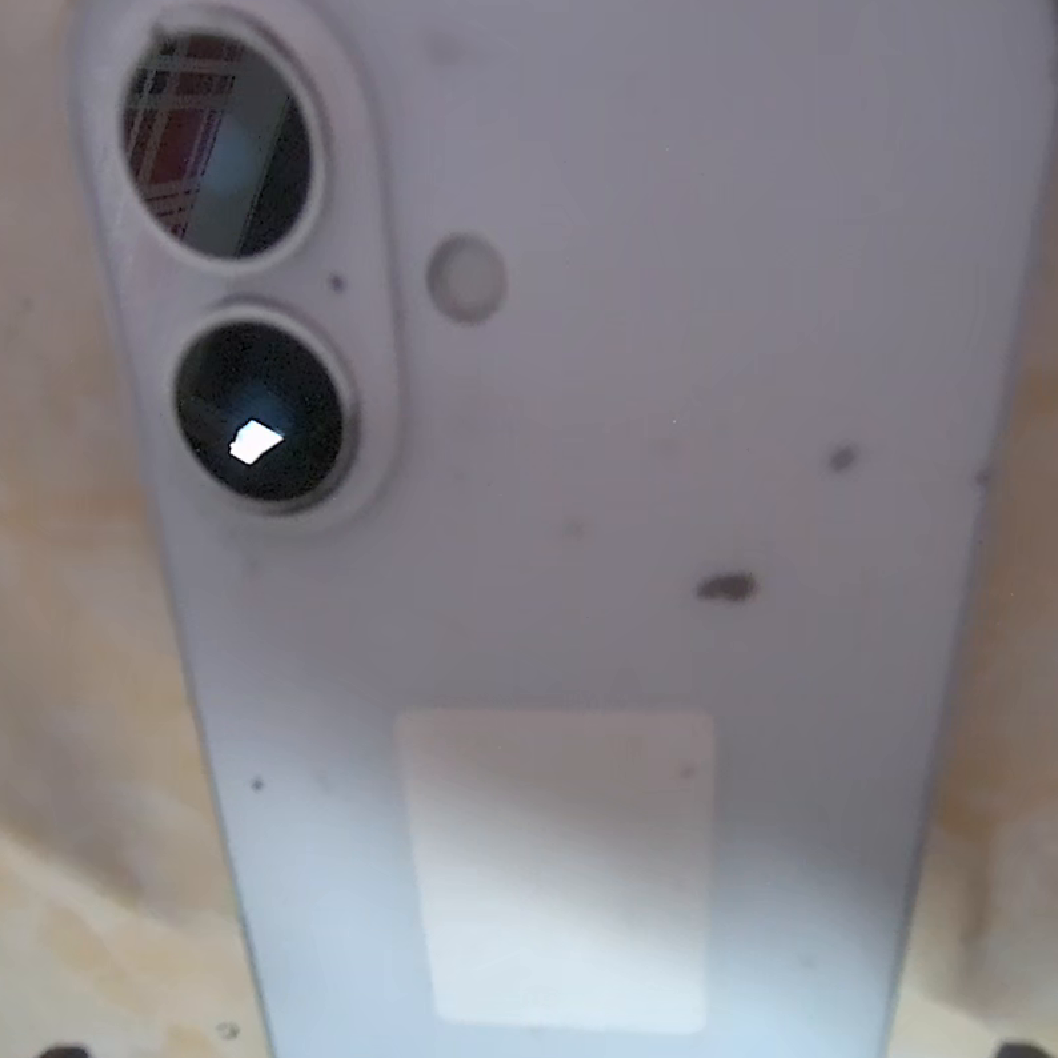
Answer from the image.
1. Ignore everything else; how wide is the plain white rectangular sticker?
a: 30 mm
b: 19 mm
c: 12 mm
a
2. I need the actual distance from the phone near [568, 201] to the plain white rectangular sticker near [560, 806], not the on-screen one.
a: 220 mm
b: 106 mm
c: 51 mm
c
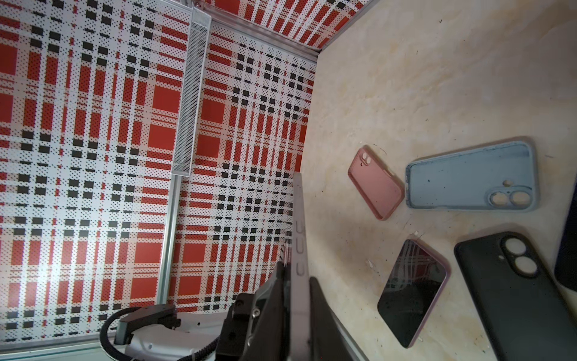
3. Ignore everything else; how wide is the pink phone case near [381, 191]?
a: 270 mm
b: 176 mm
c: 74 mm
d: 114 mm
c
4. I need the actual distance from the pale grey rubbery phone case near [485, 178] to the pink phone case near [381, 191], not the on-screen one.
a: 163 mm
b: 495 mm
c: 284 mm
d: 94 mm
a
